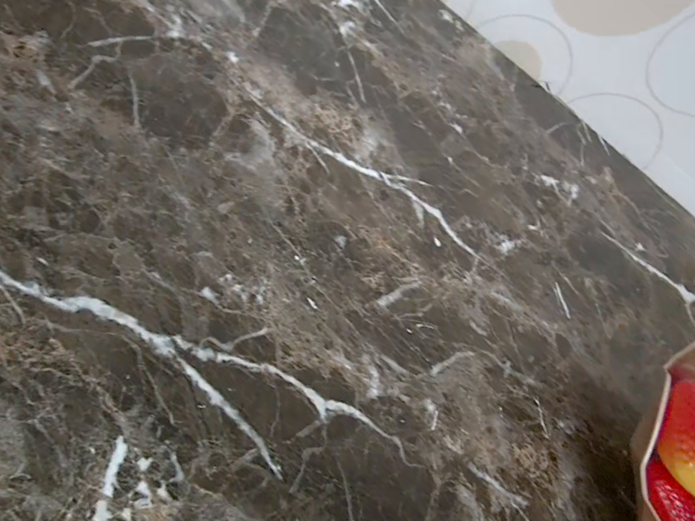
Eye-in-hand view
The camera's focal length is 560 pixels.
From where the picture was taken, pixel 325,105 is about 41.5 cm away.
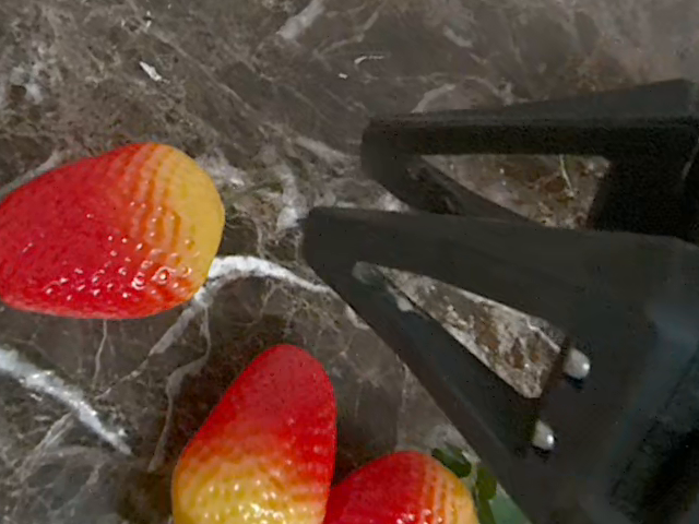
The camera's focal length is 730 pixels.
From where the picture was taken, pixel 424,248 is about 17.0 cm away.
